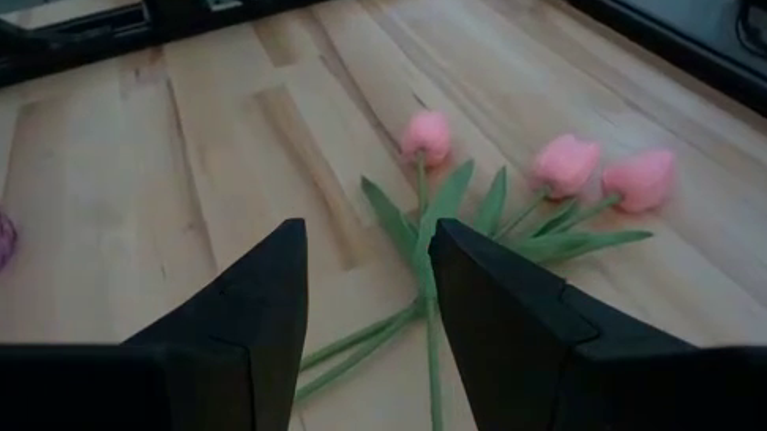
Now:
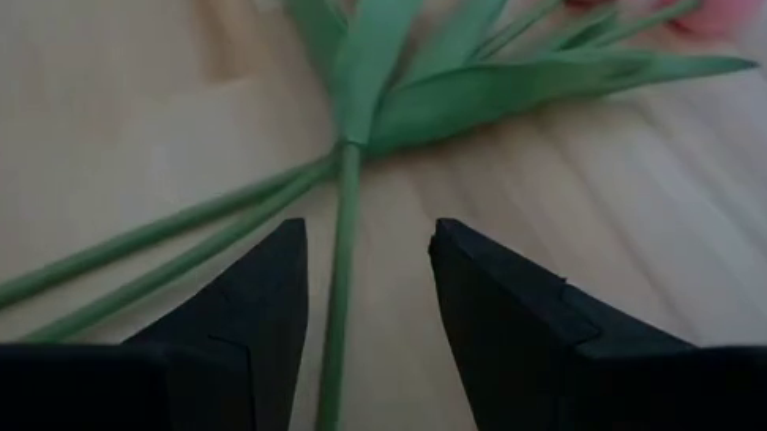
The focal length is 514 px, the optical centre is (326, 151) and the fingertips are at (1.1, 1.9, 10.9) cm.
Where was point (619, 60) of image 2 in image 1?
[565, 242]
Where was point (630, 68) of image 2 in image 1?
[576, 244]
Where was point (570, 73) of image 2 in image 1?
[536, 251]
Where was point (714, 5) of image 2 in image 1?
[632, 196]
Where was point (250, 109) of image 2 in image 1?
[364, 286]
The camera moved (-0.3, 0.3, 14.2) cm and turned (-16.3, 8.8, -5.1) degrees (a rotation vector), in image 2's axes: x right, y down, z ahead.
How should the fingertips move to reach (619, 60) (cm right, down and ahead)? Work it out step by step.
Same point in image 1: (565, 242)
Lens distortion: small
Without the rotation = (565, 242) rotated by (16.3, -8.8, 5.1) degrees = (470, 110)
Disparity in x = 470 - 619 = -149 px
Pixels from centre = 470 - 326 = 144 px
Depth = (focal length * move right - pixels from centre * move ahead) / disparity = (514 * (-0.3) - 144 * 14.2) / (-149) = (-154.2 - 2044.8) / (-149) = -2199 / (-149) = 14.8 cm
Right of the camera = (x - centre x) * depth / focal length = (619 - 326) * 14.8 / 514 = 8.4 cm
Down from the camera = (y - centre y) * depth / focal length = (60 - 151) * 14.8 / 514 = -2.6 cm
Offset = (right, down, depth) - fingertips = (8.4, -2.6, 14.8) - (1.1, 1.9, 10.9) = (7.3, -4.5, 3.9) cm
Is that point where the fingertips would close? no
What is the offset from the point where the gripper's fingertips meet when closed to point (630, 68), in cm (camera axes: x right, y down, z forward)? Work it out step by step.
Same point in image 1: (576, 244)
Lens distortion: small
Without the rotation = (576, 244) rotated by (16.3, -8.8, 5.1) degrees = (479, 112)
Disparity in x = 479 - 630 = -151 px
Pixels from centre = 479 - 326 = 153 px
Depth = (focal length * move right - pixels from centre * move ahead) / disparity = (514 * (-0.3) - 153 * 14.2) / (-151) = (-154.2 - 2172.6) / (-151) = -2326.8 / (-151) = 15.4 cm
Right of the camera = (x - centre x) * depth / focal length = (630 - 326) * 15.4 / 514 = 9.1 cm
Down from the camera = (y - centre y) * depth / focal length = (68 - 151) * 15.4 / 514 = -2.5 cm
Offset = (right, down, depth) - fingertips = (9.1, -2.5, 15.4) - (1.1, 1.9, 10.9) = (8.0, -4.4, 4.5) cm
Is that point where the fingertips would close? no
